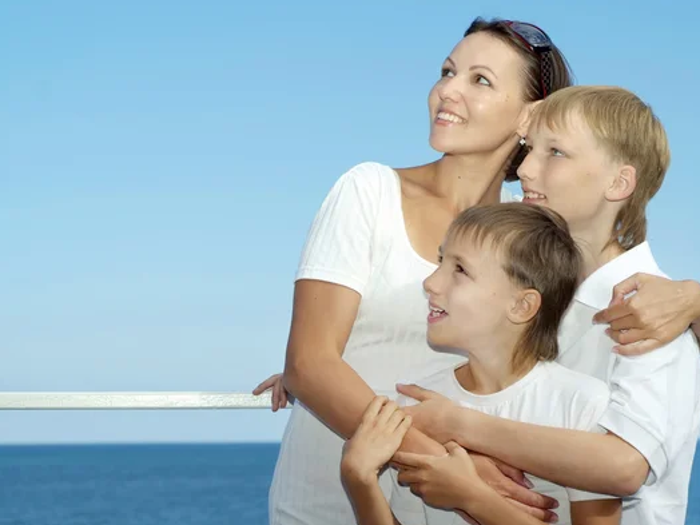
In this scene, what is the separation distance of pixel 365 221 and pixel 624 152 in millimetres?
512

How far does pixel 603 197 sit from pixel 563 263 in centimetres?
18

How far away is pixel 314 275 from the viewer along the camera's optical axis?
2084 millimetres

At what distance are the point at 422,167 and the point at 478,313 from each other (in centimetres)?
66

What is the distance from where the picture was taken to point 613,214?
201cm

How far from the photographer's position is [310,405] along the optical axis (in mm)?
1994

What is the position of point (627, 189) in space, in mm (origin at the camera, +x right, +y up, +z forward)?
(502, 133, 2002)

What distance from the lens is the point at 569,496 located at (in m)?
1.77

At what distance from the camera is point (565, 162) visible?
199 cm

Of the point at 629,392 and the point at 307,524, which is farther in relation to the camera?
the point at 307,524

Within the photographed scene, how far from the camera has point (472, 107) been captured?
2.35 metres

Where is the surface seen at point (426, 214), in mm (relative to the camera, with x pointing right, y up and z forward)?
(160, 100, 2301)

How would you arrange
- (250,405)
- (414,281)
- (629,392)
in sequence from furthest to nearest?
1. (250,405)
2. (414,281)
3. (629,392)

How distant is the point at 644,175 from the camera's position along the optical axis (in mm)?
2035

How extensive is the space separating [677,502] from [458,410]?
438mm

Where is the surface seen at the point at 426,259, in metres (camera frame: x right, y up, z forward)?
(0.15, 0.01, 2.21)

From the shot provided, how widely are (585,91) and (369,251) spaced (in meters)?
0.51

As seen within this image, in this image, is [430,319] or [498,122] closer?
[430,319]

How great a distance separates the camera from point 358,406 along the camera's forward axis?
1.89 metres

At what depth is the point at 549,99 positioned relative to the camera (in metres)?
2.06

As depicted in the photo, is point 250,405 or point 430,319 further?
point 250,405

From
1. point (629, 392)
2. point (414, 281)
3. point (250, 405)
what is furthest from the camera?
point (250, 405)

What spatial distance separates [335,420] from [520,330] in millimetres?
356
